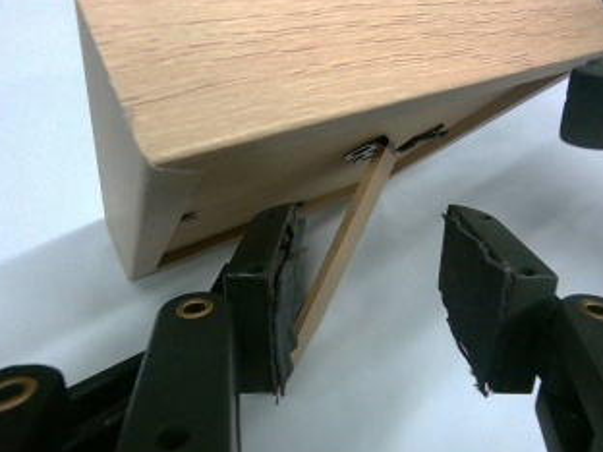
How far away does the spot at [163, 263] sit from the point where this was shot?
about 0.160 m
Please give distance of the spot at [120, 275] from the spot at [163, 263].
about 0.016 m
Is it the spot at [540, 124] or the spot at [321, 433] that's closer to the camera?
the spot at [321, 433]
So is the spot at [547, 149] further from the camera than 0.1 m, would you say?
yes
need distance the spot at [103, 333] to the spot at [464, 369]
about 0.135 m
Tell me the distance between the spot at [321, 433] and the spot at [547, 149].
about 0.226 m
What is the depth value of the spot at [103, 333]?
about 0.147 m
